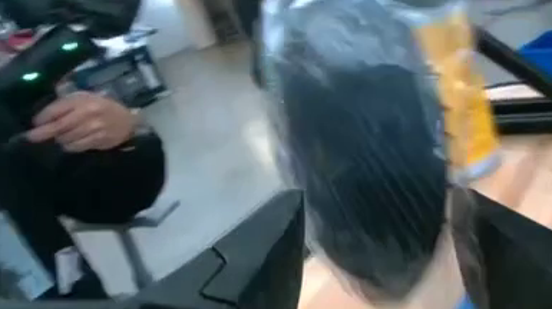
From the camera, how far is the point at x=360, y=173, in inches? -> 4.0
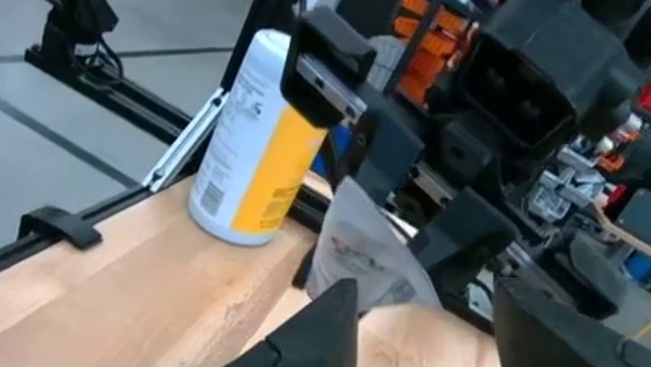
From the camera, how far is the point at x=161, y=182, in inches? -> 22.7
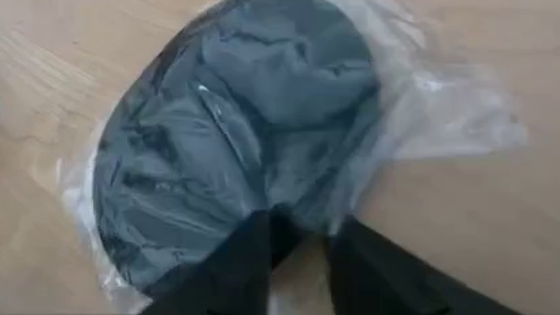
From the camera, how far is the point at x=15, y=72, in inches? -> 7.5
